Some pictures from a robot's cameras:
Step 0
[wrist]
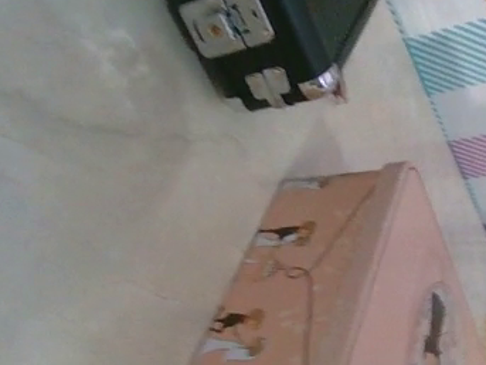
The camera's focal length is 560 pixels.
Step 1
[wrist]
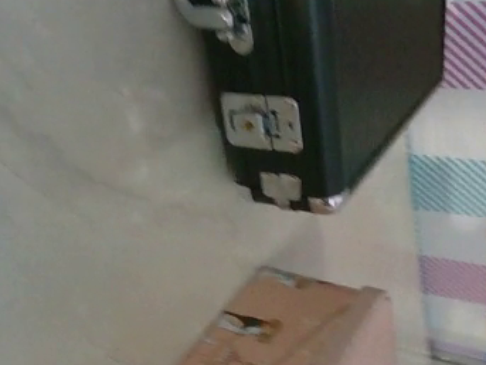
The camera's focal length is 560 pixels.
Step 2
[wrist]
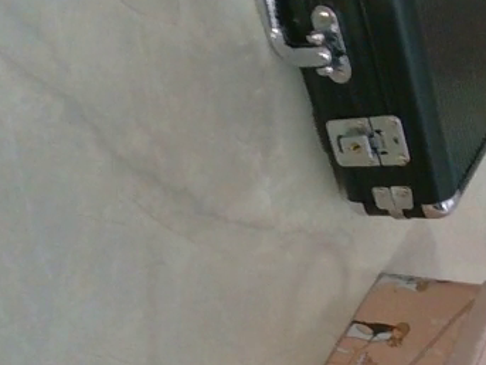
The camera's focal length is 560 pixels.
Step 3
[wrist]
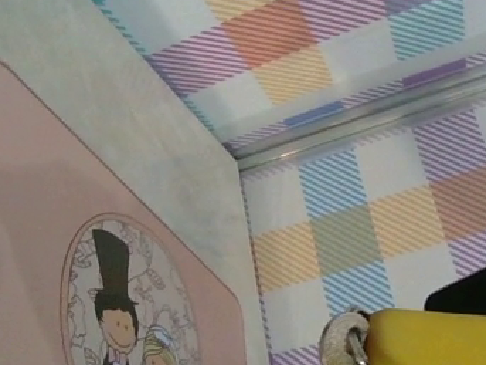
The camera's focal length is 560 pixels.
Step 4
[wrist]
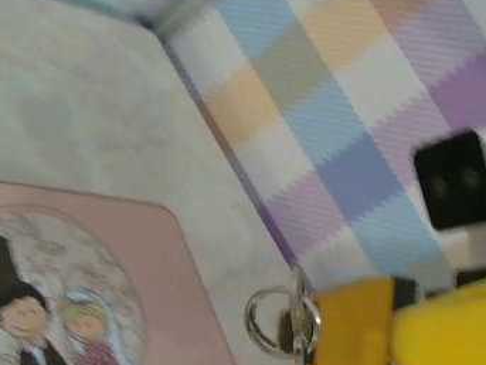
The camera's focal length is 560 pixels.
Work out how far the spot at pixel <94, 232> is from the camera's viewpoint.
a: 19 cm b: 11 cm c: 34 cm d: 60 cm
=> c: 34 cm
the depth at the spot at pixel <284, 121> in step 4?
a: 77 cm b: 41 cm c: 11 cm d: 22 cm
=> a: 77 cm
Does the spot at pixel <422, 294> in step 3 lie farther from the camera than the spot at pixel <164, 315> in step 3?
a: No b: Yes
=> b: Yes
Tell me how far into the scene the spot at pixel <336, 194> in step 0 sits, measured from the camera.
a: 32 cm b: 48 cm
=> a: 32 cm
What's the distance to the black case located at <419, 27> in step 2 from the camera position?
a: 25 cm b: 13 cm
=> a: 25 cm
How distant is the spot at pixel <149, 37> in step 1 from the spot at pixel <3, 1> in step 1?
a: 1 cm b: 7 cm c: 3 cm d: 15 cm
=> b: 7 cm
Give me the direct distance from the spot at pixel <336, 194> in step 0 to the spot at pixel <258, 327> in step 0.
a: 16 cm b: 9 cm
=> b: 9 cm
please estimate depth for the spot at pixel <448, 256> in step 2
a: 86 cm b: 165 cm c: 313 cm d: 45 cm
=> d: 45 cm
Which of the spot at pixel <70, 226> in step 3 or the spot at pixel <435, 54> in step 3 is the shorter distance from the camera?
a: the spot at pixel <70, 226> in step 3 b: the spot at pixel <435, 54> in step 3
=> a: the spot at pixel <70, 226> in step 3
